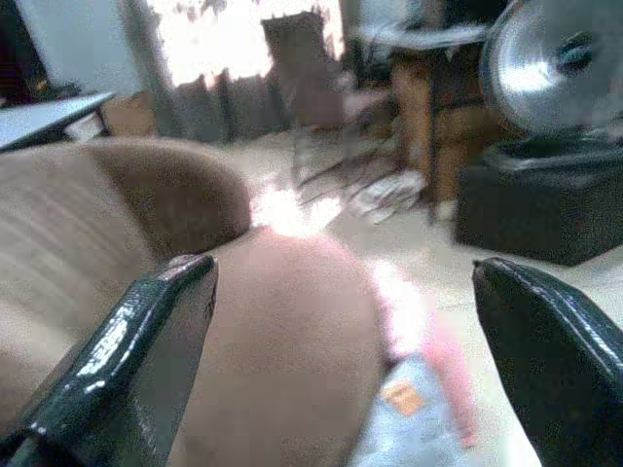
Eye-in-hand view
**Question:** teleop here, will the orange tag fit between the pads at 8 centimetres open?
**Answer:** Yep

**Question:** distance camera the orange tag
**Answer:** About 56.3 centimetres

